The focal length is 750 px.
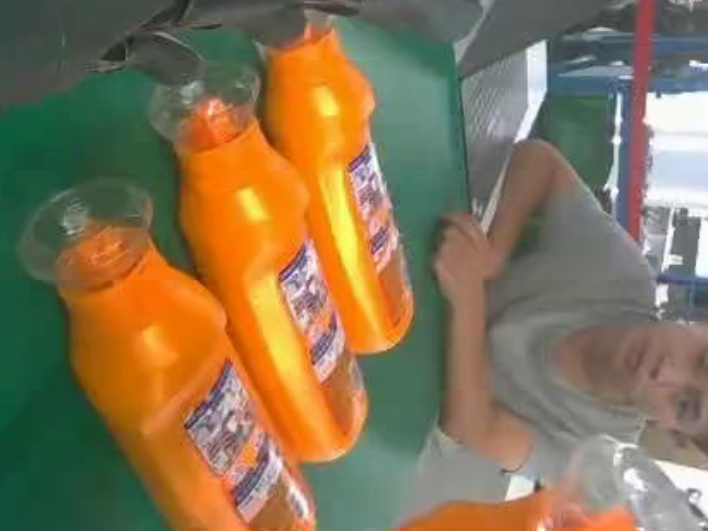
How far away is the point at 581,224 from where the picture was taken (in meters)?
1.052

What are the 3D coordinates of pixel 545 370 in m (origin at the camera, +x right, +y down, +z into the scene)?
(0.242, 0.132, 0.977)

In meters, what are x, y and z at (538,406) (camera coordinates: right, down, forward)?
(0.238, 0.182, 0.999)

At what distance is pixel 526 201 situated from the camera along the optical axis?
1.098 metres

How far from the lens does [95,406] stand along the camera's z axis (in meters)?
0.338

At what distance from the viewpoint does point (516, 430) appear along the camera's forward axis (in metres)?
1.025

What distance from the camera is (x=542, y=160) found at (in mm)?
1112

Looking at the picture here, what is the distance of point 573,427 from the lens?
0.992m

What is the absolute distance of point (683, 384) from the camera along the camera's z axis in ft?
2.895

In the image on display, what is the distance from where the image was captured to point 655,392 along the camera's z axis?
897 mm

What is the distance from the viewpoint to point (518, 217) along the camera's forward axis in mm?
1092

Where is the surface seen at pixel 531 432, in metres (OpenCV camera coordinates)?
(0.236, 0.222, 1.029)
